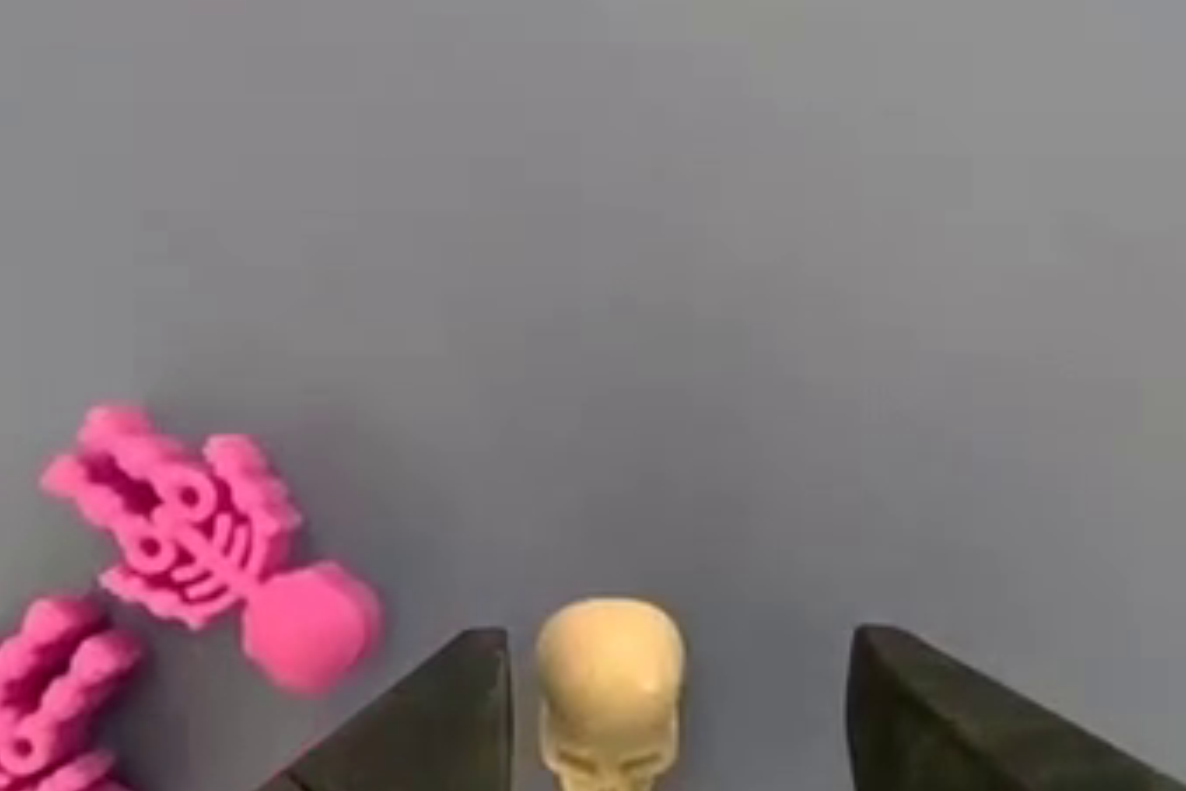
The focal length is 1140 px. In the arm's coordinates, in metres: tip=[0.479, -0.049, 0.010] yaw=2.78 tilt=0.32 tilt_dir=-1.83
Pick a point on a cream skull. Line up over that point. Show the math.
Cream skull: pixel (606, 708)
Spot straight below the gripper: (681, 693)
Gap right in the image: about -0.007 m
Gap up in the image: about -0.001 m
Image right, in the arm's axes = (cos(yaw), sin(yaw)) = (cos(2.78), sin(2.78)) = (-0.935, 0.354)
Image up, in the arm's axes = (-sin(yaw), cos(yaw)) = (-0.354, -0.935)
Move = gap right * image right + gap up * image up = -0.007 * (-0.935, 0.354) + (-0.001) * (-0.354, -0.935) = (0.007, -0.002) m
New position = tip + move = (0.479, -0.049) + (0.007, -0.002) = (0.486, -0.051) m
Length of the move = sqrt(0.007^2 + (-0.002)^2) = 0.007 m
Lined up before moving (within 0.02 m)? 0.007 < 0.02, so yes
